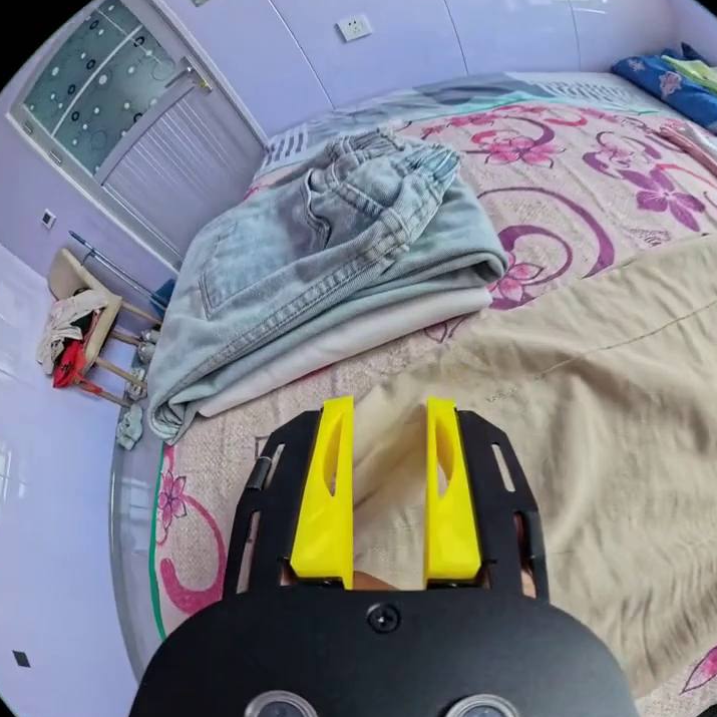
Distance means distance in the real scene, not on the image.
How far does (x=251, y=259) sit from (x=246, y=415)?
0.625 feet

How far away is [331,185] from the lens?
0.286m

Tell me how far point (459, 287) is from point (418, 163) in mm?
128

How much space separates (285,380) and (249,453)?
93mm

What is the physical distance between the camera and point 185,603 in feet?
0.720

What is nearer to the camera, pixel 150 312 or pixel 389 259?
pixel 389 259

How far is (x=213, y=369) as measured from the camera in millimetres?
295

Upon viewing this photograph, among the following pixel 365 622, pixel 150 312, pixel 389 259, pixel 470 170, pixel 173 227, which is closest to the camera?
pixel 365 622

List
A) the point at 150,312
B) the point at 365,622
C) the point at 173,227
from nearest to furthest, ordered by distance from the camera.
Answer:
the point at 365,622
the point at 173,227
the point at 150,312

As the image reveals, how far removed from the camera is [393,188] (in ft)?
0.755

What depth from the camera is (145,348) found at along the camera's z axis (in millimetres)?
1997

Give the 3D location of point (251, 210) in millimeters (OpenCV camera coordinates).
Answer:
(-180, -248, 425)

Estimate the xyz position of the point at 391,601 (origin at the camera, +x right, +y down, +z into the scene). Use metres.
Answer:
(0.005, 0.049, 0.043)

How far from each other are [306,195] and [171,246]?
185.0 cm

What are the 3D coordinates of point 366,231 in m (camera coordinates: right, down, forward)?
(0.005, -0.110, 0.232)

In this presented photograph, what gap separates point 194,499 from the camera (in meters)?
0.288

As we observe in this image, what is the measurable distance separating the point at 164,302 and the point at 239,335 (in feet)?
7.017

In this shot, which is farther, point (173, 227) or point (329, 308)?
point (173, 227)

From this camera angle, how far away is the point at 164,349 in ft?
1.102

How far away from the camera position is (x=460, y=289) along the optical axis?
0.889ft

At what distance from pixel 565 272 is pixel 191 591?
22.93 inches

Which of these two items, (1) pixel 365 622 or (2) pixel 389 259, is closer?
(1) pixel 365 622

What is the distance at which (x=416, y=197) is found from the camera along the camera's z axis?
8.99 inches
